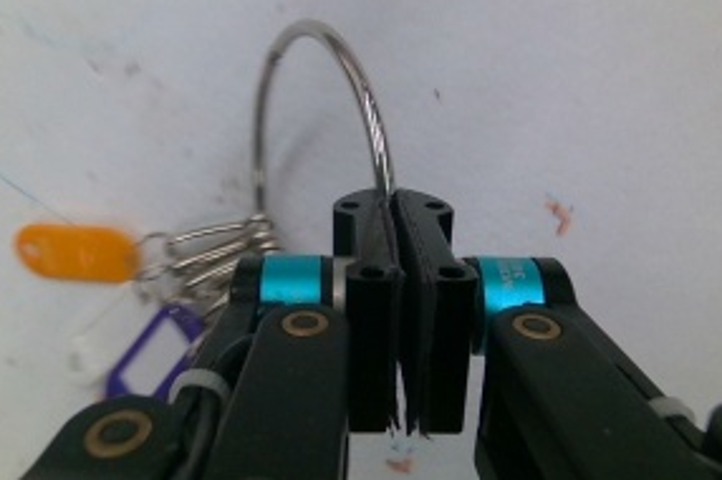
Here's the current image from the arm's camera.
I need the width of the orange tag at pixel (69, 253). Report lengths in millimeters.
around 19 millimeters
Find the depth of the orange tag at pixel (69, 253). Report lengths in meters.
around 0.20 meters
